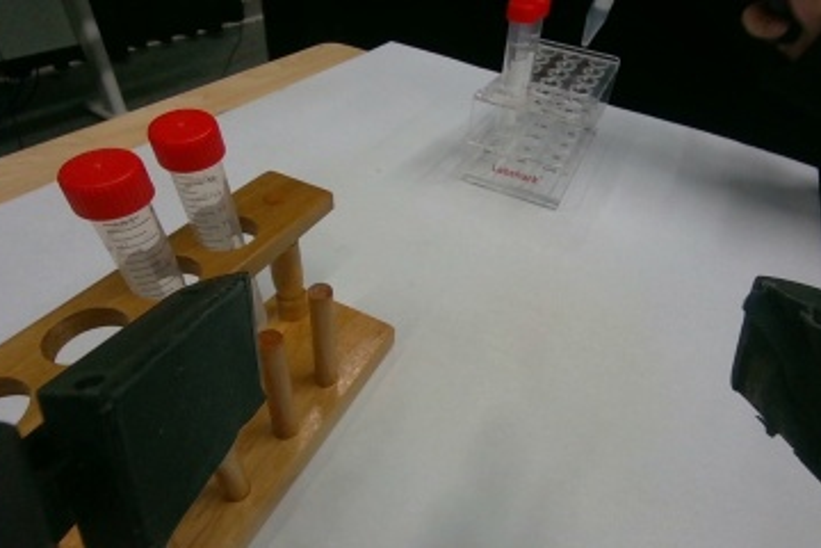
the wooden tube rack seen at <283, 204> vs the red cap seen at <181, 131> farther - the wooden tube rack
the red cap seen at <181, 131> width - 2.0 cm
